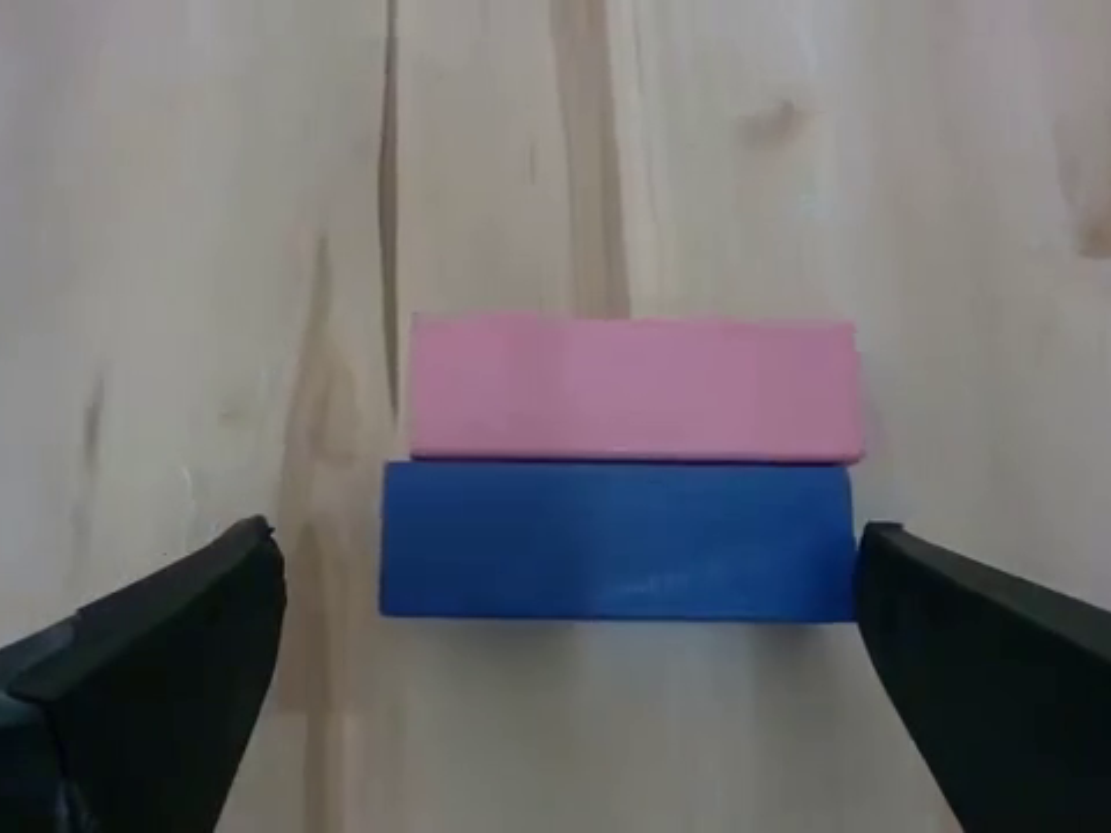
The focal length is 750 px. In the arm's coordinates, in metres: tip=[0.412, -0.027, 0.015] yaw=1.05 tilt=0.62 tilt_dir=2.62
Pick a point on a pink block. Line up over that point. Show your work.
Pink block: at (633, 387)
Spot straight below the gripper: (572, 558)
Error right in the image ~ 0.010 m
Error up in the image ~ 0.028 m
Image right, in the arm's axes = (cos(yaw), sin(yaw)) = (cos(1.05), sin(1.05)) = (0.498, 0.867)
Image up, in the arm's axes = (-sin(yaw), cos(yaw)) = (-0.867, 0.498)
Move = error right * image right + error up * image up = 0.010 * (0.498, 0.867) + 0.028 * (-0.867, 0.498) = (-0.019, 0.023) m
New position = tip + move = (0.412, -0.027) + (-0.019, 0.023) = (0.393, -0.004) m
Length of the move = sqrt((-0.019)**2 + 0.023**2) = 0.030 m
Already lined up (within 0.02 m)? 0.030 >= 0.02, so no
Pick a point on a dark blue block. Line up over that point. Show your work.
Dark blue block: at (616, 540)
Spot straight below the gripper: (572, 558)
Error right in the image ~ 0.007 m
Error up in the image ~ 0.003 m
Image right, in the arm's axes = (cos(yaw), sin(yaw)) = (cos(1.05), sin(1.05)) = (0.498, 0.867)
Image up, in the arm's axes = (-sin(yaw), cos(yaw)) = (-0.867, 0.498)
Move = error right * image right + error up * image up = 0.007 * (0.498, 0.867) + 0.003 * (-0.867, 0.498) = (0.001, 0.008) m
New position = tip + move = (0.412, -0.027) + (0.001, 0.008) = (0.413, -0.019) m
Length of the move = sqrt(0.001**2 + 0.008**2) = 0.008 m
Already lined up (within 0.02 m)? 0.008 < 0.02, so yes
